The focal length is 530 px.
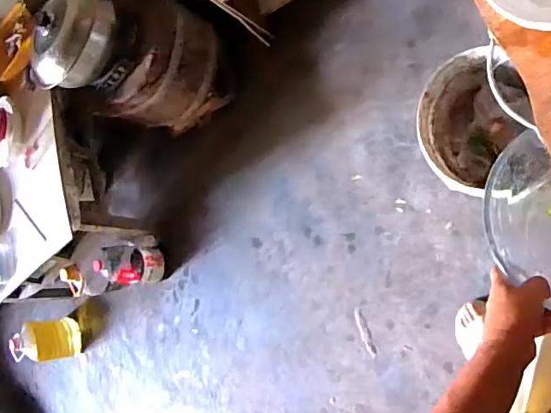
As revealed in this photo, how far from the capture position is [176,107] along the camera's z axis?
5.178 ft

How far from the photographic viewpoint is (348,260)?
1.498 m

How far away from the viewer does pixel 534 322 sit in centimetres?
43.1

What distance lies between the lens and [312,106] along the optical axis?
1583 mm

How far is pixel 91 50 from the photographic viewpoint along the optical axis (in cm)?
128.9

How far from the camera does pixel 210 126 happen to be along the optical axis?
172.1 centimetres

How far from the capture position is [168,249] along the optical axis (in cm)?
186.9

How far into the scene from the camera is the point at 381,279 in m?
1.456
